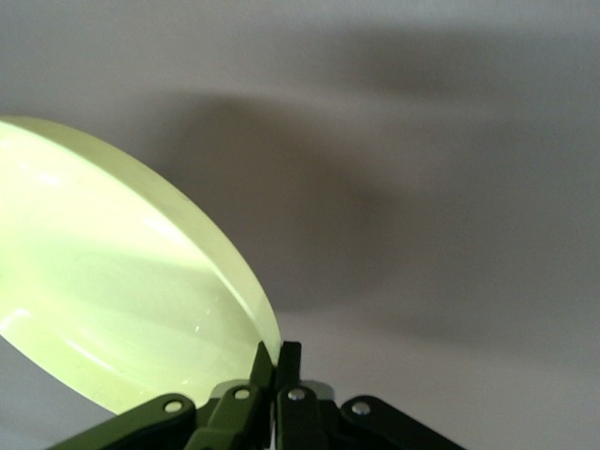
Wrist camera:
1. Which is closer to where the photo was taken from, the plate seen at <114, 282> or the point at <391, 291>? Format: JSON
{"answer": "plate seen at <114, 282>"}
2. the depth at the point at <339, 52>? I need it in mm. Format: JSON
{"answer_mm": 241}
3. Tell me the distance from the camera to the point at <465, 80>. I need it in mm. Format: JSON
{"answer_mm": 232}
